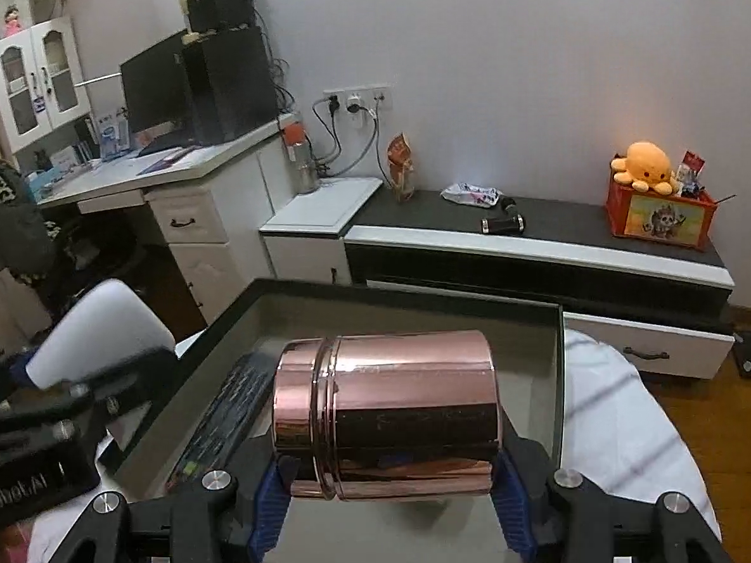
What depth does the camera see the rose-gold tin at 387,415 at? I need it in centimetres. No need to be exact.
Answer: 8
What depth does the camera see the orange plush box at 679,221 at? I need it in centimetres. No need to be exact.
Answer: 89
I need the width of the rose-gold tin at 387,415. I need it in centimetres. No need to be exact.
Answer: 5
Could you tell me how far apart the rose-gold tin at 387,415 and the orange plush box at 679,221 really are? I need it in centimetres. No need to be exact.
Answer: 120
